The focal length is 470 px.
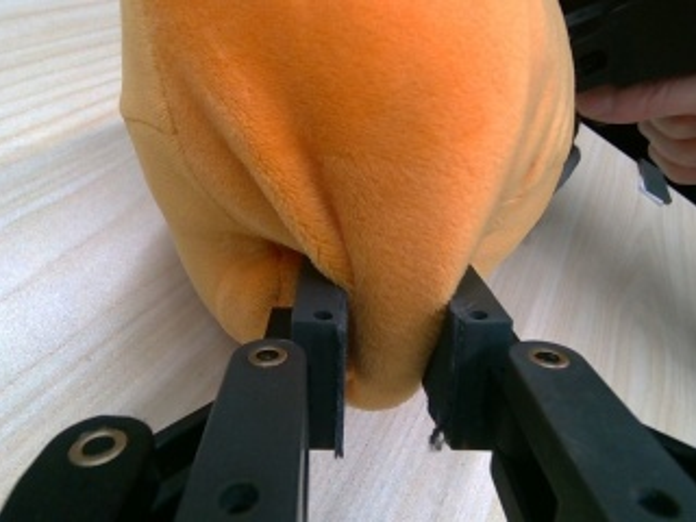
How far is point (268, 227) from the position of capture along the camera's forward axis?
3.32 inches

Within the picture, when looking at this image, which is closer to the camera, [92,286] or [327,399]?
[327,399]

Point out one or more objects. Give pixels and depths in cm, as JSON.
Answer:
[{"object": "orange plush", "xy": [368, 164], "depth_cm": 8.5}]

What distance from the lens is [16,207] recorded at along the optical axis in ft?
0.454

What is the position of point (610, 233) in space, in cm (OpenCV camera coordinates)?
(15.6, -1.6, 28.2)

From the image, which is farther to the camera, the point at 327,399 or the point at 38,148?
the point at 38,148

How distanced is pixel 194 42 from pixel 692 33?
15.5cm

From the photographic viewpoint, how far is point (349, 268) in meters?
0.083

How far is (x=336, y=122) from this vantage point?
83mm

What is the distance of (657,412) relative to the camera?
20.2cm

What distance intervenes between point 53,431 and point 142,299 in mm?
42

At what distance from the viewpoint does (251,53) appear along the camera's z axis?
80 millimetres

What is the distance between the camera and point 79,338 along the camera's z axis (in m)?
0.124

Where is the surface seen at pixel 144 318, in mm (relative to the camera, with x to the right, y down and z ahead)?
(-59, 17, 135)

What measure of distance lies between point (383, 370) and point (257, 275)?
32 millimetres

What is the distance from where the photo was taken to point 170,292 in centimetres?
14.3

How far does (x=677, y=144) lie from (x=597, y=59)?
0.073 meters

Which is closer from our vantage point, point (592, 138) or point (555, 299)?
point (555, 299)
